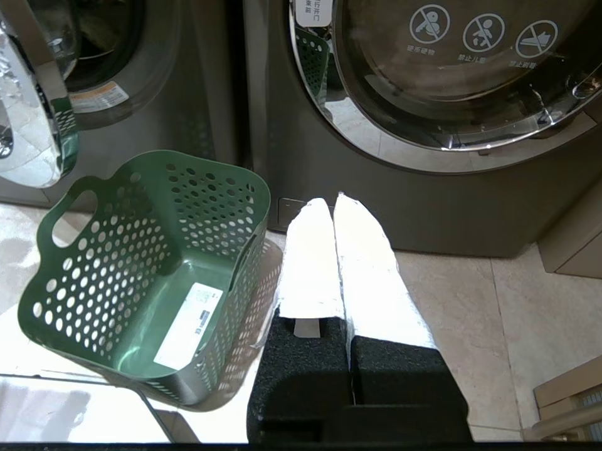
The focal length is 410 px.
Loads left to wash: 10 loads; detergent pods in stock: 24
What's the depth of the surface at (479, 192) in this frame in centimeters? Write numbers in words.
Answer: Eighty centimetres
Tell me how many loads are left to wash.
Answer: There are 10 loads left to wash.
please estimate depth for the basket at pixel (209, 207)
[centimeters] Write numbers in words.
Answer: Eighty-five centimetres
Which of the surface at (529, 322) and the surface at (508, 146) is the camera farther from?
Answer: The surface at (529, 322)
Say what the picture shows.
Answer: The picture shows a robot gripper pointing at the floor next to a green perforated basket, with two front-loading machines behind it.
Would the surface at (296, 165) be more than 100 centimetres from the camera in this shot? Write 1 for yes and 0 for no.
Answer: 0
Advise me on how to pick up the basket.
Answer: Grip it by the rim or one of the handle openings and lift it gently, keeping it clear of the machine doors.
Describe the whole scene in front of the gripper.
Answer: A green plastic basket with round holes sits on a pale tiled floor in front of two dark grey front-loading machines with round doors. The basket is empty apart from a white label stuck inside it. The gripper's two black fingers with white tips reach in from the bottom of the view.
